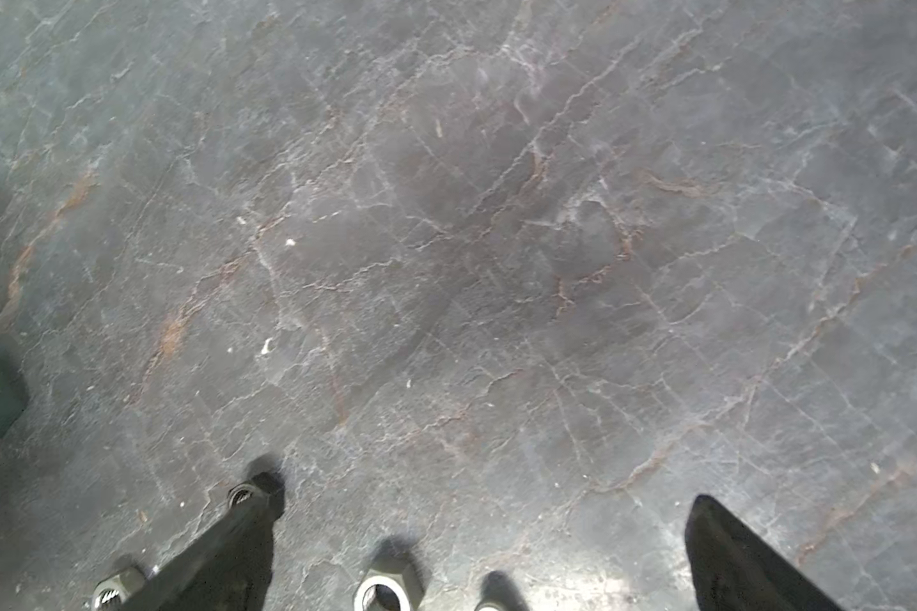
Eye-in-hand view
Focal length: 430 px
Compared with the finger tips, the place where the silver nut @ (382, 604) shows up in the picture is lower.
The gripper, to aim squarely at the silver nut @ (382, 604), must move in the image down.
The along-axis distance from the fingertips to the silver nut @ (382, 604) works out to 41 mm.
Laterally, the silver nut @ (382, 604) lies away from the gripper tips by 38 mm left.
